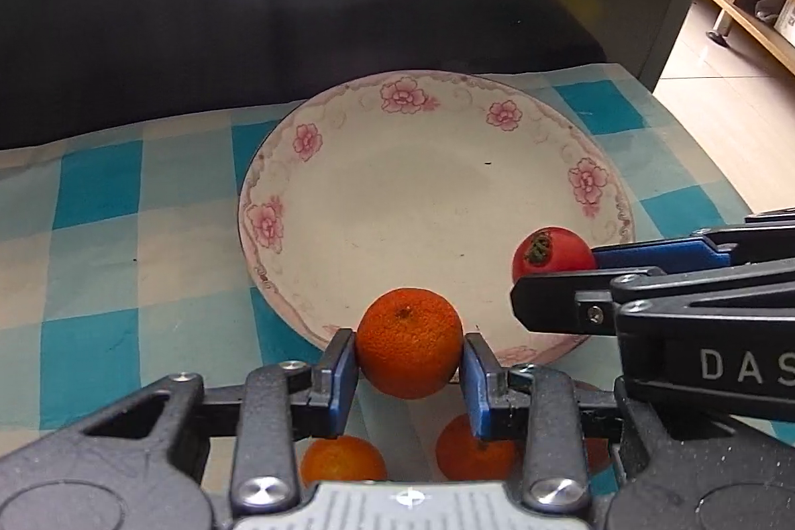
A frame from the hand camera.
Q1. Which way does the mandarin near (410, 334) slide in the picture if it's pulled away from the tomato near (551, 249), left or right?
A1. left

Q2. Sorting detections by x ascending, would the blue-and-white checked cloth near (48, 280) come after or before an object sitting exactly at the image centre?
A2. before

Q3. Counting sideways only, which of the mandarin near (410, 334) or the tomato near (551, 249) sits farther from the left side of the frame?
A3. the tomato

